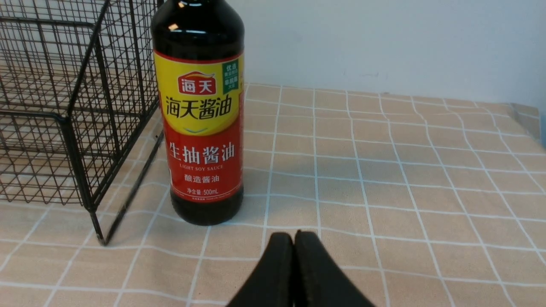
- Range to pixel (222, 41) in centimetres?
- Roughly 25.7 cm
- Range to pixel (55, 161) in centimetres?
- Roughly 41.4 cm
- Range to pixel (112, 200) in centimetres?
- Roughly 37.2 cm
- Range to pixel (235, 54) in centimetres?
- Roughly 27.1 cm
